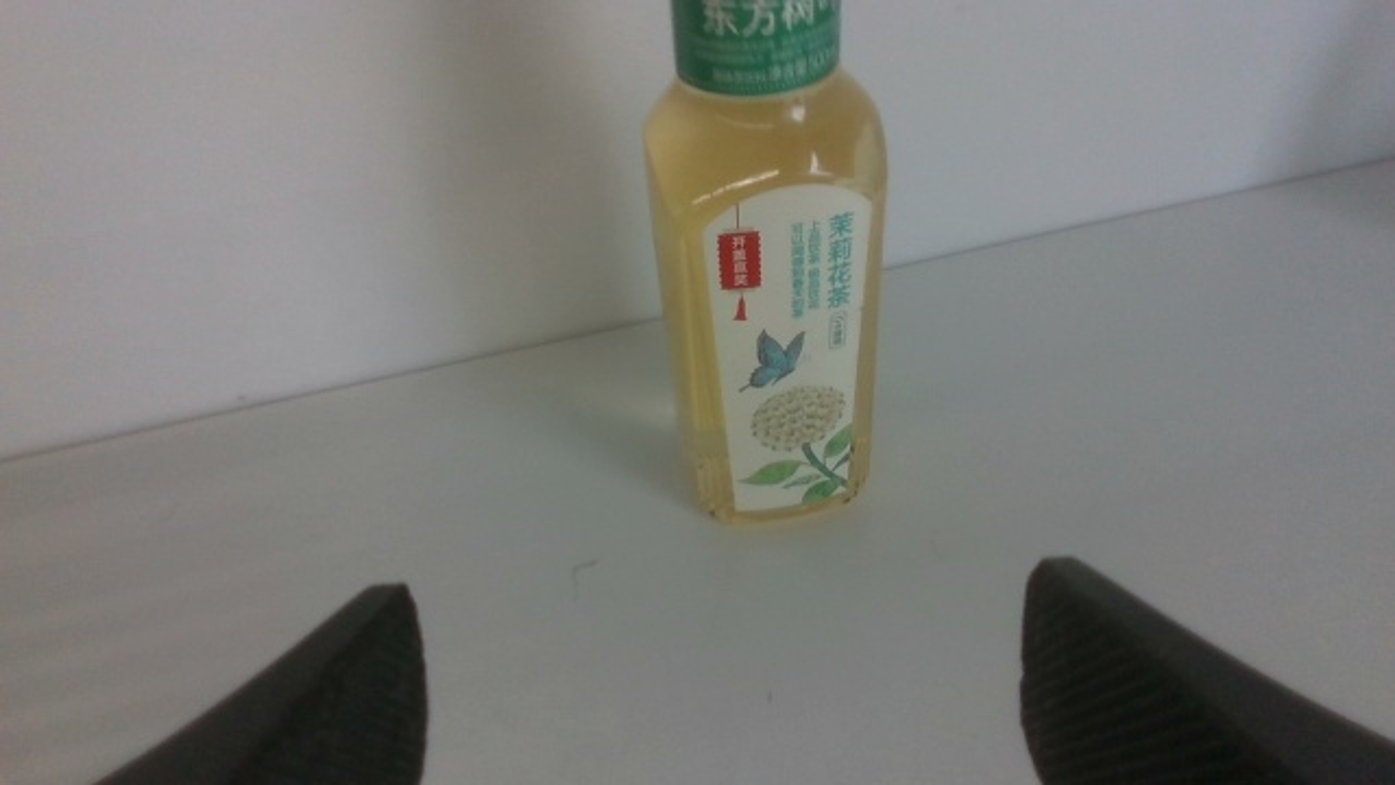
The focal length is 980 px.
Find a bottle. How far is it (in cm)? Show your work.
Location: (768, 286)
Endpoints: (659, 261), (881, 261)
Apparent size = 881 - 659 = 222 px
Real size ≈ 6.1 cm
Distance from the camera = focal length · real size / apparent size = 980 · 6.1 / 222 = 26.9 cm
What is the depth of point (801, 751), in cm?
27.2
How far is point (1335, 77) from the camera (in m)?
0.410
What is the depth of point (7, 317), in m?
0.350
